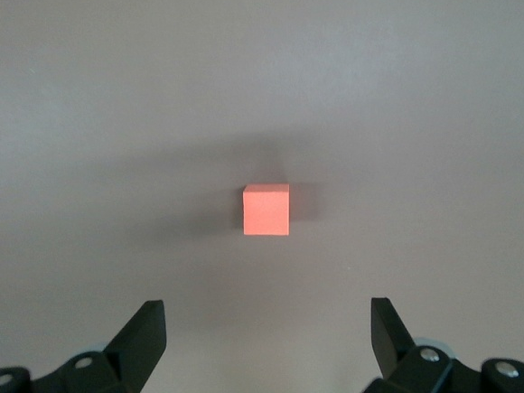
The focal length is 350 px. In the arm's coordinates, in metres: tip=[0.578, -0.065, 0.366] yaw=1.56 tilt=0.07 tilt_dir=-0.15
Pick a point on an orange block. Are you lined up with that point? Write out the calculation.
Orange block: at (266, 201)
Going straight down, the gripper lands at: (284, 171)
Offset right in the picture: about -0.024 m
Offset up in the picture: about -0.030 m
Picture right, in the arm's axes = (cos(yaw), sin(yaw)) = (cos(1.56), sin(1.56)) = (0.011, 1.000)
Picture up, in the arm's axes = (-sin(yaw), cos(yaw)) = (-1.000, 0.011)
Move = offset right * picture right + offset up * picture up = -0.024 * (0.011, 1.000) + (-0.030) * (-1.000, 0.011) = (0.030, -0.024) m
Target = tip + move = (0.578, -0.065) + (0.030, -0.024) = (0.608, -0.089) m
Distance to move = sqrt(0.030^2 + (-0.024)^2) = 0.038 m
Lined up (within 0.02 m)? 0.038 >= 0.02, so no
